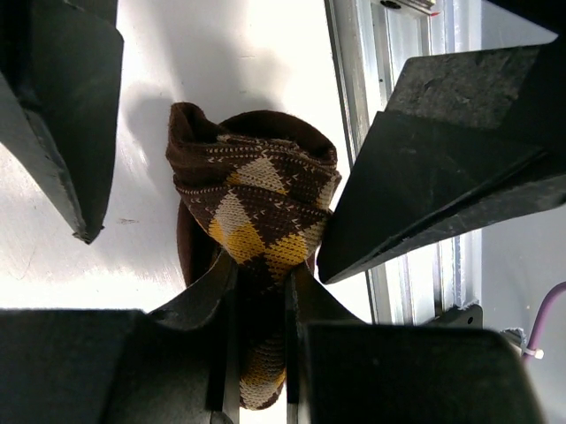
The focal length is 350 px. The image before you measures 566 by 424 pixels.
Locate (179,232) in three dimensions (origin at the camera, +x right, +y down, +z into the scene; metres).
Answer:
(-0.043, 0.008, 0.148)

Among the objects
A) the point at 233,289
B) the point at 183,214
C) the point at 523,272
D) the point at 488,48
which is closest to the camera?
the point at 233,289

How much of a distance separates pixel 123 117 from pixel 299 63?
0.272 ft

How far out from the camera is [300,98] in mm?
168

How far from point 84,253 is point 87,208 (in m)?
0.070

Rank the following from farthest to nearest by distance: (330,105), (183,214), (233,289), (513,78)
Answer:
1. (330,105)
2. (183,214)
3. (233,289)
4. (513,78)

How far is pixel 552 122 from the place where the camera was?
0.189 ft

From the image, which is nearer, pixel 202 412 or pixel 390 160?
pixel 202 412

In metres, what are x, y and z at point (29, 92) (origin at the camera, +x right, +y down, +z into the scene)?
(-0.037, -0.018, 0.050)

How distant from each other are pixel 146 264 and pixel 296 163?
87 mm

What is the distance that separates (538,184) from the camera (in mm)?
64

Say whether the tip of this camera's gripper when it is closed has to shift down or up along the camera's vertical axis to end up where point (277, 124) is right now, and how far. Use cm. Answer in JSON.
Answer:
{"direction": "up", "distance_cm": 5.4}

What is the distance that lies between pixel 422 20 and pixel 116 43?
0.561 feet

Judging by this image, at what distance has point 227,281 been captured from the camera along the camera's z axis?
0.100 m

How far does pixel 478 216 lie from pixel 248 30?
12.2 cm

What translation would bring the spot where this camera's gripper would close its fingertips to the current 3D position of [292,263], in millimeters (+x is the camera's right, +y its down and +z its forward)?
(9, -2, -38)

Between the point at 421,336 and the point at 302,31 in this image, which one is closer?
the point at 421,336

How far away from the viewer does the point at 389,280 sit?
0.226 m

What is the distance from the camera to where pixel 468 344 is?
0.109ft

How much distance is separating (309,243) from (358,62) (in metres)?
0.111

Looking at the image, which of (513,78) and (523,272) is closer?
(513,78)

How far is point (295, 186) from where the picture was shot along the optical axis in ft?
0.367

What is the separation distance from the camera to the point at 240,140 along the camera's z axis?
11.3 centimetres

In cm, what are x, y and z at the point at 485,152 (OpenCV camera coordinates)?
(4.1, -1.2, 6.9)

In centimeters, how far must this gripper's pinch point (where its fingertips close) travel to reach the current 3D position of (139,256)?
5.7

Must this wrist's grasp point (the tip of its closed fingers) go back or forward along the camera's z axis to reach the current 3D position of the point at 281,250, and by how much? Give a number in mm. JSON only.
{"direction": "back", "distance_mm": 40}

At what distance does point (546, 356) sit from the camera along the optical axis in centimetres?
37.1
